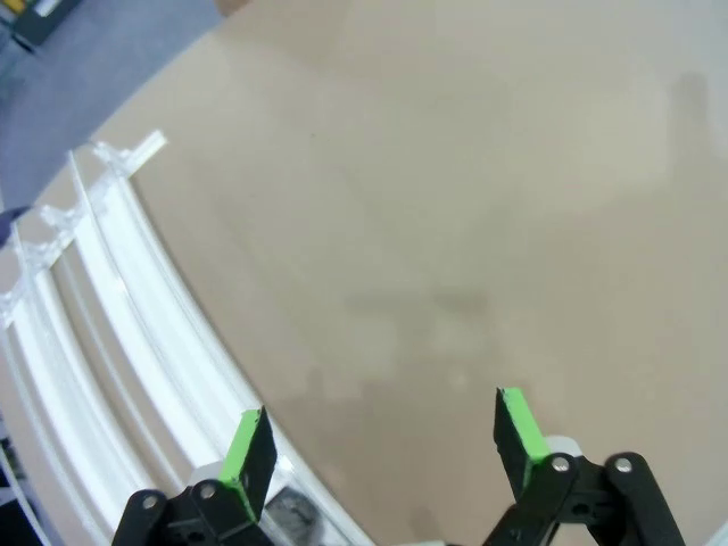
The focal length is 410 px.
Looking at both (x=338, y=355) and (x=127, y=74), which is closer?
(x=338, y=355)

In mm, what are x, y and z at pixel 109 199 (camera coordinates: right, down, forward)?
(-203, -64, 281)

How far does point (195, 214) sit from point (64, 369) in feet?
0.569

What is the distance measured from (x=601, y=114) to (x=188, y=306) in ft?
1.031

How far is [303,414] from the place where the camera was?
244 mm

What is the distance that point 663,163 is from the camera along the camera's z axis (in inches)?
9.09

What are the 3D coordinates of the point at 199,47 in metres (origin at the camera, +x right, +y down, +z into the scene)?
(-0.141, -0.198, 0.294)

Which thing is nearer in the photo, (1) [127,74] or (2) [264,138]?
(2) [264,138]

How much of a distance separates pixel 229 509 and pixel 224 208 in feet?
0.730

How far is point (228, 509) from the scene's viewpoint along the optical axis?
81mm

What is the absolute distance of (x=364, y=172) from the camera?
258 mm

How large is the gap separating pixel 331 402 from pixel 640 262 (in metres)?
0.217

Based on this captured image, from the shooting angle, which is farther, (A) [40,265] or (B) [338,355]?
(A) [40,265]

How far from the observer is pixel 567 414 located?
0.729 feet

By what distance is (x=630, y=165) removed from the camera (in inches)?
9.23

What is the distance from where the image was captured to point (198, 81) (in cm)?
28.8

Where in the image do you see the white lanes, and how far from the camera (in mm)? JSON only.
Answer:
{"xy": [114, 307], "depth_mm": 267}

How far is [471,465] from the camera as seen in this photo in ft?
0.743
